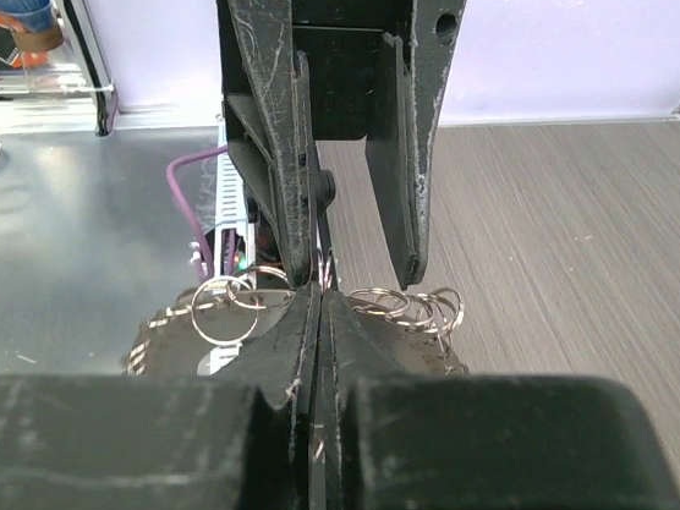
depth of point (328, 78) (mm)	185
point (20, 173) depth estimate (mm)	624
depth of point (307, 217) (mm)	144
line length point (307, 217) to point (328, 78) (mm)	71
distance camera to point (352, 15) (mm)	163
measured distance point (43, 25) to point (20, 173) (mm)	228
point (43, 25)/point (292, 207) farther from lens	point (43, 25)
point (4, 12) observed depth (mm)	643
